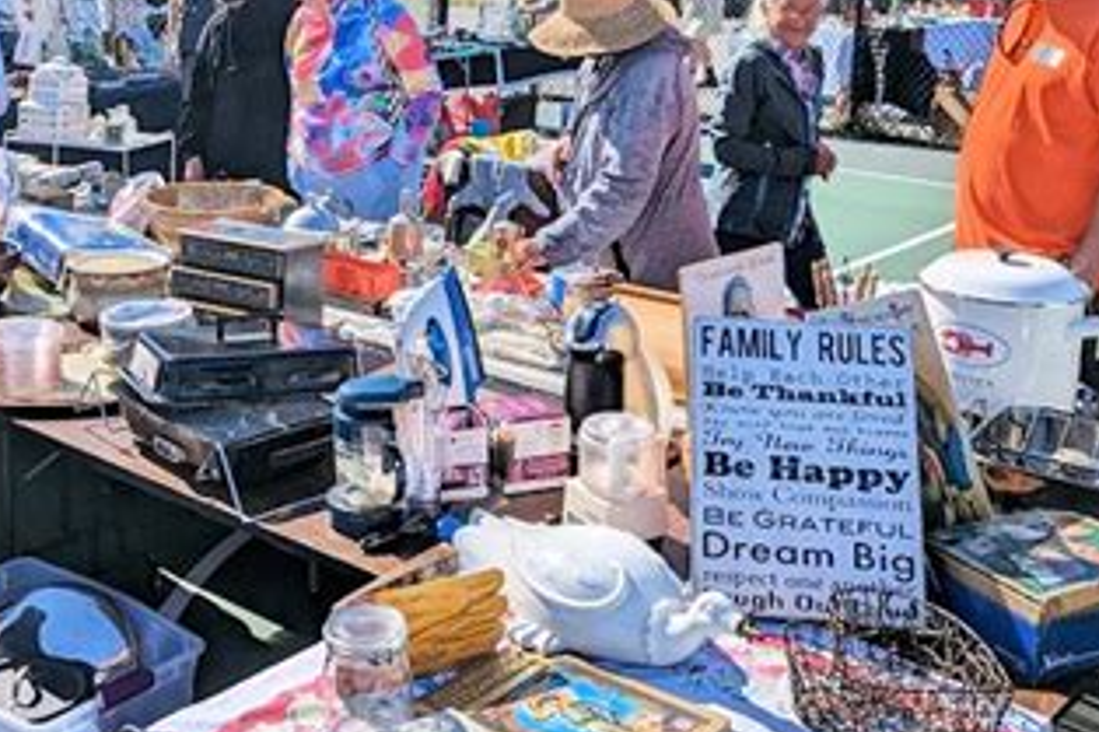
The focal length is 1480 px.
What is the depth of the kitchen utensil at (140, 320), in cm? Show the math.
Opposite edges: (108, 354), (191, 305)
Actual span ≈ 16.5 cm
Apparent span = √((191 − 108)² + (354 − 305)²) = 96 px
Depth = focal length × actual span / apparent span = 1480 × 16.5 / 96 = 254.4 cm
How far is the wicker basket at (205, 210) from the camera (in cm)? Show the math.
Opposite edges: (149, 231), (290, 196)
Actual span ≈ 33.3 cm
Apparent span = √((290 − 149)² + (231 − 196)²) = 145 px
Depth = focal length × actual span / apparent span = 1480 × 33.3 / 145 = 339.9 cm
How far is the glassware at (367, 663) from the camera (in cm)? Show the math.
Opposite edges: (367, 600), (367, 723)
Actual span ≈ 12.8 cm
Apparent span = 723 − 600 = 123 px
Depth = focal length × actual span / apparent span = 1480 × 12.8 / 123 = 154.0 cm
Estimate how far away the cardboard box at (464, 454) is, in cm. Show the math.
Opposite edges: (462, 406), (464, 502)
Actual span ≈ 13.3 cm
Apparent span = √((464 − 462)² + (502 − 406)²) = 96 px
Depth = focal length × actual span / apparent span = 1480 × 13.3 / 96 = 205.0 cm
